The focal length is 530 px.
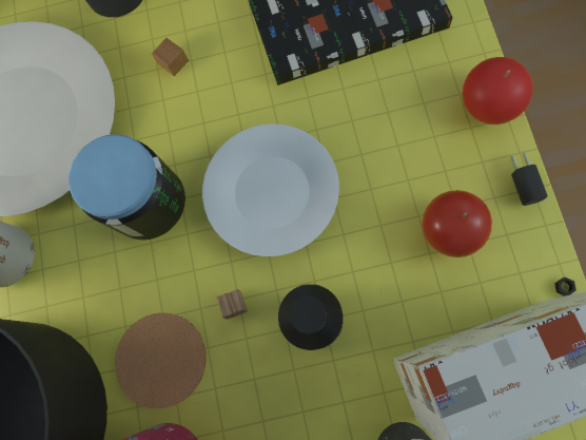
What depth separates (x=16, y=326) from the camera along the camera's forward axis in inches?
18.99

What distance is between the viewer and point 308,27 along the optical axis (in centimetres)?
59.4

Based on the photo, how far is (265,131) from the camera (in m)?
0.57

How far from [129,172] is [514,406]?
0.36 metres

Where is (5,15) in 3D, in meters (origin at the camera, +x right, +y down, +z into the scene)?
(-0.354, -0.252, 0.659)

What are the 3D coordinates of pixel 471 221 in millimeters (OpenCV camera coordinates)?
(165, 1, 489)

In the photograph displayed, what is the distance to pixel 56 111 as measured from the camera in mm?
618

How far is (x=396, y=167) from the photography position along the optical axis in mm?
569

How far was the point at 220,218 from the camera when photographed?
559mm

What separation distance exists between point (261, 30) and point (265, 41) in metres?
0.01

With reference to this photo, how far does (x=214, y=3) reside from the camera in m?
0.64

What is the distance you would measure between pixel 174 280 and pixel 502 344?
346mm

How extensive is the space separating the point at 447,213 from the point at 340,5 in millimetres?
272

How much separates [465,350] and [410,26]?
1.272ft

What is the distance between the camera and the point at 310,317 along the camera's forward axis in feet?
1.41

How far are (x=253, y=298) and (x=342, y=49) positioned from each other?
0.942 feet

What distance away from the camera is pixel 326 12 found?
59.7cm

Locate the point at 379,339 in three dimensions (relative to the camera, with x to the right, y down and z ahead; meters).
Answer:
(0.087, 0.119, 0.530)
